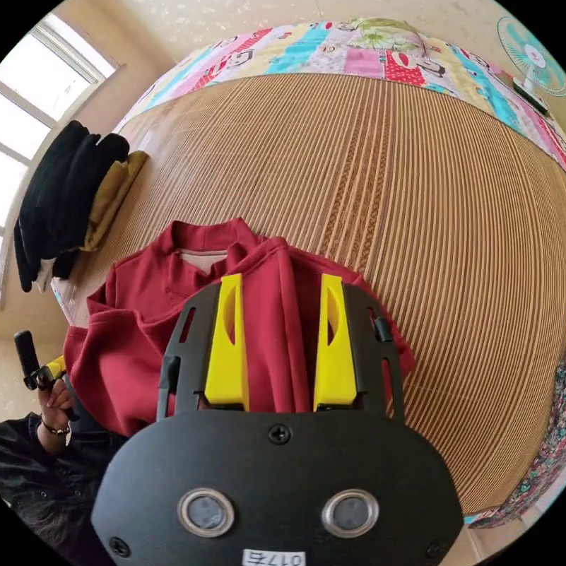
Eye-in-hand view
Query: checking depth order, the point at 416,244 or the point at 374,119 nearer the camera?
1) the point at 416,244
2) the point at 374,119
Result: 1) the point at 416,244
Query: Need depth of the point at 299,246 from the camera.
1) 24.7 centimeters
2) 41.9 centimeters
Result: 1) 24.7 centimeters
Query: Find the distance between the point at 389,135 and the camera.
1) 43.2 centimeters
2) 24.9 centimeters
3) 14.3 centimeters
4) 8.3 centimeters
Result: 2) 24.9 centimeters
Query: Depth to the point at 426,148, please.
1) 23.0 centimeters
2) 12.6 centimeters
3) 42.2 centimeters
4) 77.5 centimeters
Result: 1) 23.0 centimeters
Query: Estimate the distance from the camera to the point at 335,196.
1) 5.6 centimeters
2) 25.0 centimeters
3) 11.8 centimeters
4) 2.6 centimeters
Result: 2) 25.0 centimeters
